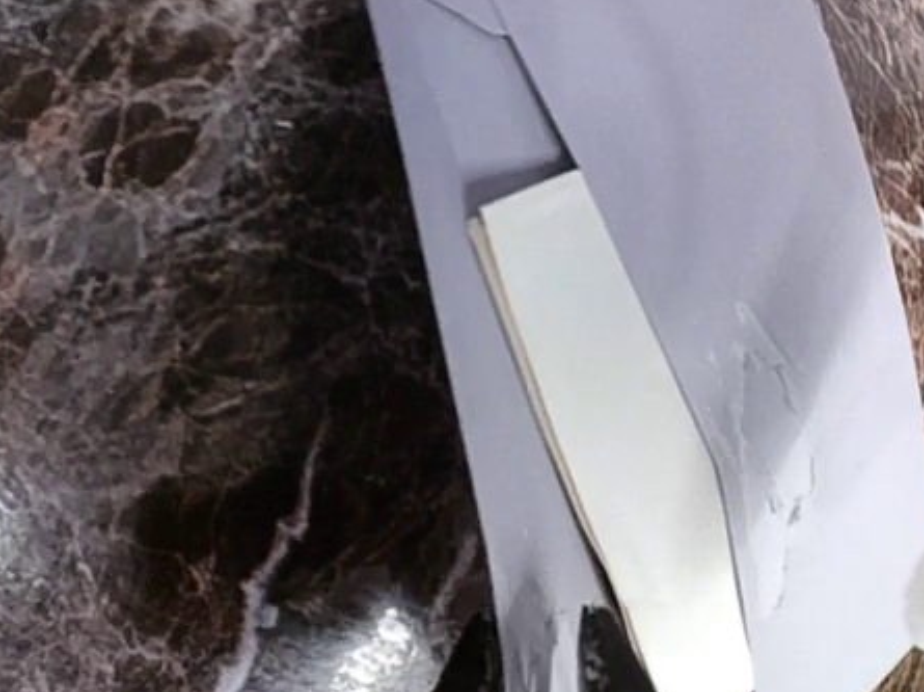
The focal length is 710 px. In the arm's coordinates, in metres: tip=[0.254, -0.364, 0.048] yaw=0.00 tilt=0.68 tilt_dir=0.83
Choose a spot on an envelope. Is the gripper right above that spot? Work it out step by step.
Envelope: at (665, 69)
Spot straight below the gripper: (453, 567)
Gap right in the picture ~ 0.048 m
Gap up in the picture ~ 0.098 m
Picture right, in the arm's axes = (cos(yaw), sin(yaw)) = (cos(0.00), sin(0.00)) = (1.000, 0.000)
Picture up, in the arm's axes = (-sin(yaw), cos(yaw)) = (0.000, 1.000)
Move = gap right * picture right + gap up * picture up = 0.048 * (1.000, 0.000) + 0.098 * (0.000, 1.000) = (0.048, 0.098) m
Goal = tip + move = (0.254, -0.364) + (0.048, 0.098) = (0.302, -0.266) m
Distance to move = sqrt(0.048**2 + 0.098**2) = 0.109 m
Lined up (within 0.02 m)? 0.109 >= 0.02, so no
